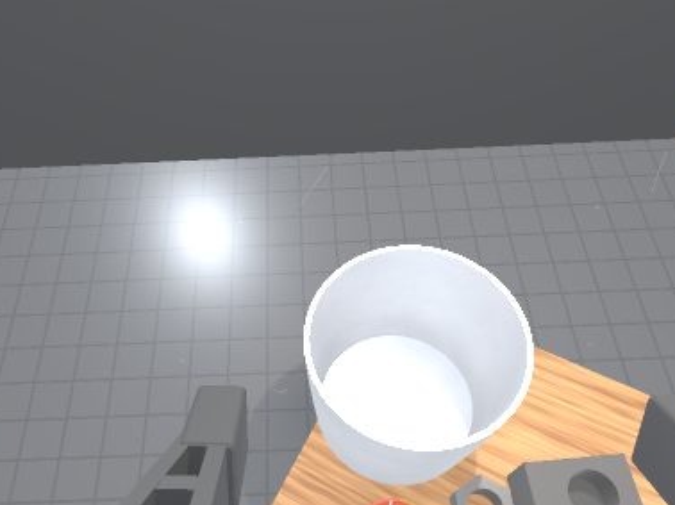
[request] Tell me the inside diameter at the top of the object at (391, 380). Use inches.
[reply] 5.2
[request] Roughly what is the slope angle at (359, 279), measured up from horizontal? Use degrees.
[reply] 88
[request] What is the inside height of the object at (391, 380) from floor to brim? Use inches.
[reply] 4.6
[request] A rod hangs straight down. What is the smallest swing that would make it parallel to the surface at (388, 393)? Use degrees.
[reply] 90
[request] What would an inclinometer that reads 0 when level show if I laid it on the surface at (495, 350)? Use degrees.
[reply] 87
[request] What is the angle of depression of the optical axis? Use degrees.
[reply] 55
